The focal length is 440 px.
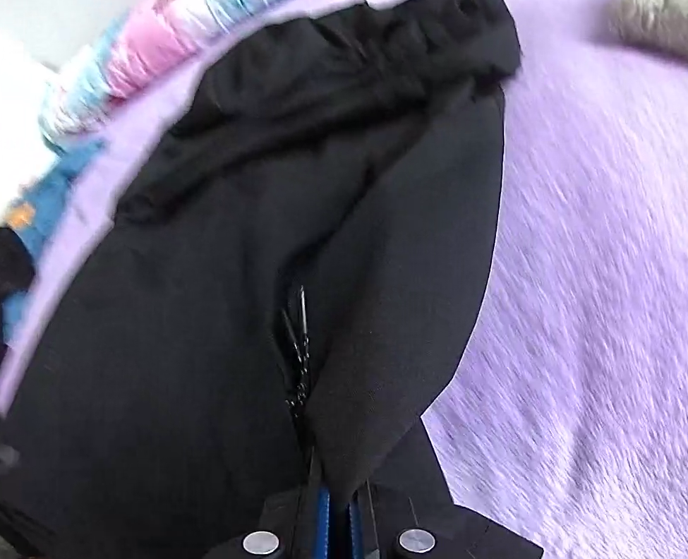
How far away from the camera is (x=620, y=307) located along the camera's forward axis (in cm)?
19.1

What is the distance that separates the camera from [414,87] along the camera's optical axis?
34.3 centimetres

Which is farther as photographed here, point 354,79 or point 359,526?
point 354,79

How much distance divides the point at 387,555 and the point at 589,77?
34.8 centimetres

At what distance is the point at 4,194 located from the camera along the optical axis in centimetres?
107.5

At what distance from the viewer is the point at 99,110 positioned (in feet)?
3.720

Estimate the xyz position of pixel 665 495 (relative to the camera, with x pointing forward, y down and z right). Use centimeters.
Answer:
(14.0, 8.9, 14.7)

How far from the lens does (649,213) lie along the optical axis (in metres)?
0.205

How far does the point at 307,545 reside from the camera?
7.5 cm

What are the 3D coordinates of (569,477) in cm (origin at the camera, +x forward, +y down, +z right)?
(16.5, 8.6, 10.4)

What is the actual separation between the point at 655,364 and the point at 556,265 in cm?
7.6

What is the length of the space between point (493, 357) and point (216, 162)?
348mm

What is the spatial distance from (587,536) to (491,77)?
0.323 meters

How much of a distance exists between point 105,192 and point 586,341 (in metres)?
0.888

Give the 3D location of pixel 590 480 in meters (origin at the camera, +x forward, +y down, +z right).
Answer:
(0.160, 0.086, 0.113)

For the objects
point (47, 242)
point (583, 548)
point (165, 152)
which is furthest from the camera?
point (47, 242)

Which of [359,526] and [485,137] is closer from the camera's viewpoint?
[359,526]

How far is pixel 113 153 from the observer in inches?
35.20

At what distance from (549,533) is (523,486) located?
0.027m

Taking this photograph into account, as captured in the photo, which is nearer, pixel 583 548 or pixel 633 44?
pixel 583 548

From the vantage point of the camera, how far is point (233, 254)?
341 mm

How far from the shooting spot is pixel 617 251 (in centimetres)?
20.5

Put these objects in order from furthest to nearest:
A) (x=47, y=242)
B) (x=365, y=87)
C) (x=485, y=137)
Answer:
(x=47, y=242) > (x=365, y=87) > (x=485, y=137)
